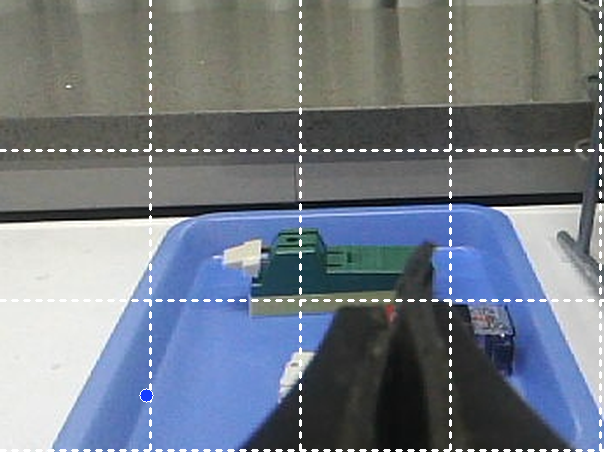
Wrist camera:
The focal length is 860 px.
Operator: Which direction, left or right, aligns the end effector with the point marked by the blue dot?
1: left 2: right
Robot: 1
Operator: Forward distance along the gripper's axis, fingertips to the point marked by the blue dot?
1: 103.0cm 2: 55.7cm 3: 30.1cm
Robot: 3
